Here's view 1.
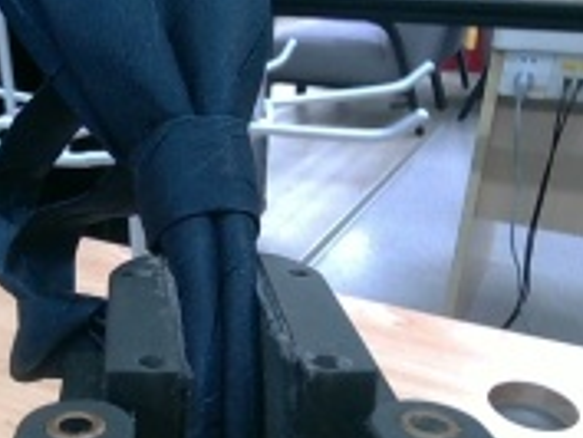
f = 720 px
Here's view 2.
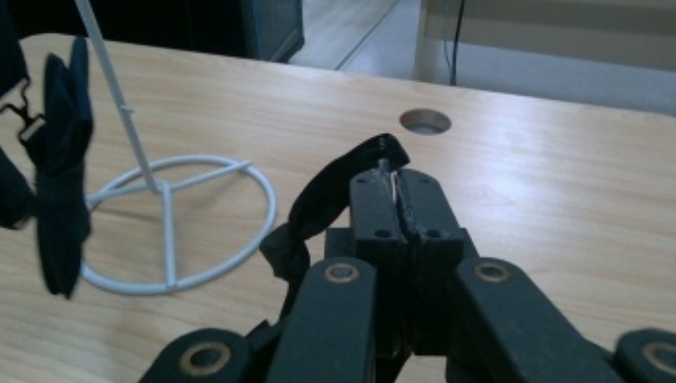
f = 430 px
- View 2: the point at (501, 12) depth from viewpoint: 132 centimetres
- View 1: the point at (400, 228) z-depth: 238 centimetres
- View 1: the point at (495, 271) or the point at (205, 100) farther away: the point at (495, 271)
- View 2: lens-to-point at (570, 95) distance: 182 centimetres
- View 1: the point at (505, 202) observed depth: 156 centimetres
